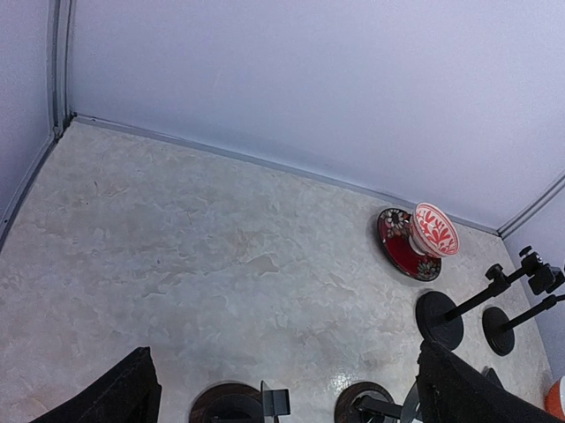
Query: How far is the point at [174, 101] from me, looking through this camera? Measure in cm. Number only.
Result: 45.8
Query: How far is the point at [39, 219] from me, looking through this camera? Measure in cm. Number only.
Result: 30.0
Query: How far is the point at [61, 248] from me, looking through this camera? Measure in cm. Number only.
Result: 29.6
